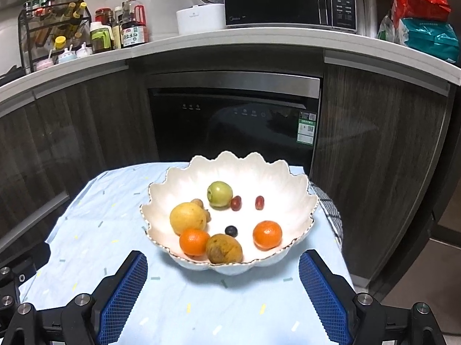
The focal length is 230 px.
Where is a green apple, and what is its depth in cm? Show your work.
Location: (220, 193)
Edges: (218, 181), (221, 209)
Size in pixels = sqrt((221 - 218)^2 + (209 - 181)^2) = 28 px
True size: about 5.1 cm
Distance from the camera = focal length * true size / size in pixels = 230 * 5.1 / 28 = 41.9 cm
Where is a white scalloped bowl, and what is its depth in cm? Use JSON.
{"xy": [293, 191], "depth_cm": 39.3}
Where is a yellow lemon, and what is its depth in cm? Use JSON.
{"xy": [187, 218], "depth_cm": 33.7}
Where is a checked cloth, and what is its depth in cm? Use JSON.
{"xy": [330, 217], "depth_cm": 39.2}
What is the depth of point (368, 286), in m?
0.671
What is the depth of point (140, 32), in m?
0.679
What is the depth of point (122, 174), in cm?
55.5
